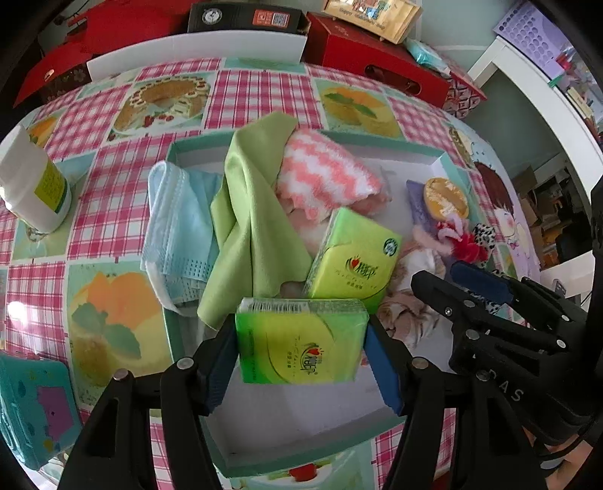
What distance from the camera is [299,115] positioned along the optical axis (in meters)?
0.211

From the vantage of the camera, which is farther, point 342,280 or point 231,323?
point 342,280

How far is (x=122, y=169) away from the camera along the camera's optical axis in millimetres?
151

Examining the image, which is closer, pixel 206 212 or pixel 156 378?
pixel 156 378

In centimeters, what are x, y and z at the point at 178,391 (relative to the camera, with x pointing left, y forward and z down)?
(3.9, 5.8, 4.2)

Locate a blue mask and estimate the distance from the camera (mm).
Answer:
(177, 222), 116 mm

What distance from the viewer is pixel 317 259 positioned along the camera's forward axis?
13.5cm

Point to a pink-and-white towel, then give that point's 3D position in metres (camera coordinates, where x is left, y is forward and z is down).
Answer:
[324,177], at (-0.014, 0.130, -0.048)

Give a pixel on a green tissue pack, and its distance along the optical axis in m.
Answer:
(302, 351), 0.105 m

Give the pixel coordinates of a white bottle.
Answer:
(30, 189)

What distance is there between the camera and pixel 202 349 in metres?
0.082

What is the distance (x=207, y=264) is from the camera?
0.125 metres

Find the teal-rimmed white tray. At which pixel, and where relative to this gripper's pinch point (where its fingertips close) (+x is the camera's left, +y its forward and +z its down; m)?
[173,151], offset (0.092, 0.006, -0.113)

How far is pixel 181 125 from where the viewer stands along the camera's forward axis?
0.176m

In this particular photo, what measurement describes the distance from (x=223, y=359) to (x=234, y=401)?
0.067 m

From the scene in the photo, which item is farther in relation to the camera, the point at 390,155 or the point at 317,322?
the point at 390,155

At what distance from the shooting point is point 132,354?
0.385 feet

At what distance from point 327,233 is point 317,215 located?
1.3cm

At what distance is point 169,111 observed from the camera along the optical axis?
6.99 inches

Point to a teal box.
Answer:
[30,407]

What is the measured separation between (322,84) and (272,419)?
357 mm

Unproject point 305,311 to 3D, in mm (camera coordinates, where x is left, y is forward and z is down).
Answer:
(-2, 105, 24)

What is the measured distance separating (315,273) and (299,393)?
0.082m
